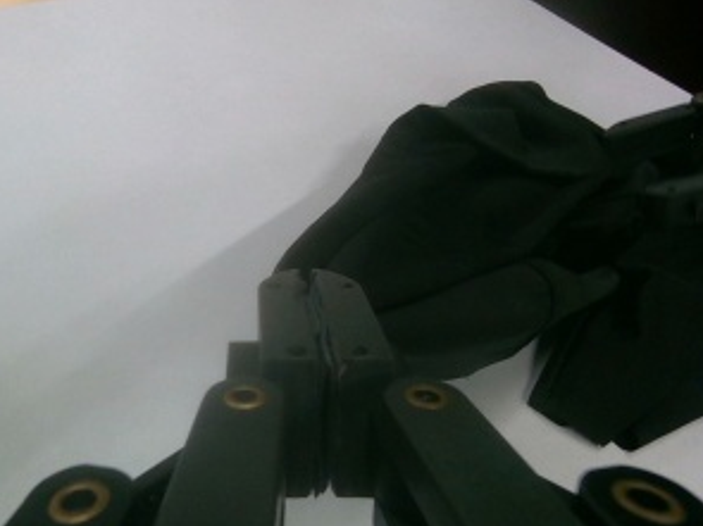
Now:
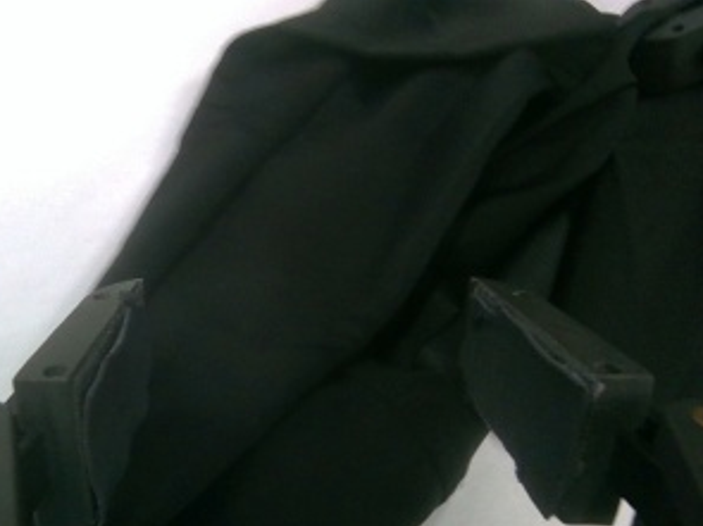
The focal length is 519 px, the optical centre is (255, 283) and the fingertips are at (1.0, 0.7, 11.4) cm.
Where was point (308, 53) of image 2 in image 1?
[457, 136]
